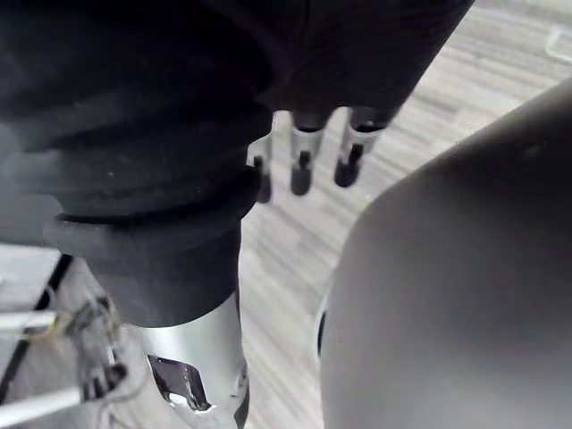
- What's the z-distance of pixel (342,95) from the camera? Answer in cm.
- 8 cm.
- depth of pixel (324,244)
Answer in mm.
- 666 mm.
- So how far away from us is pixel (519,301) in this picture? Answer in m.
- 0.10 m.
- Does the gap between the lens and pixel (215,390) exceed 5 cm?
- Yes.
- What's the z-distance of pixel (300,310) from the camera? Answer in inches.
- 27 in.
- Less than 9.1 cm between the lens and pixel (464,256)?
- No.
